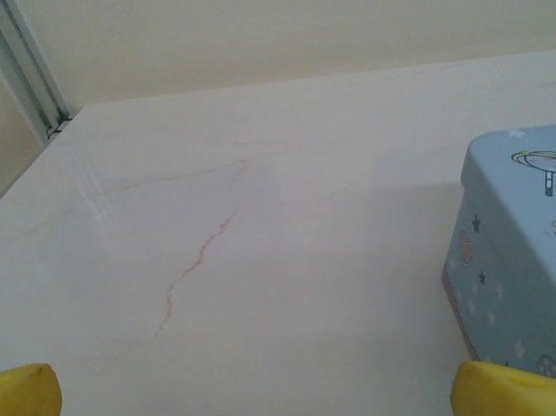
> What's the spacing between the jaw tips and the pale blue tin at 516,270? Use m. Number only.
0.090
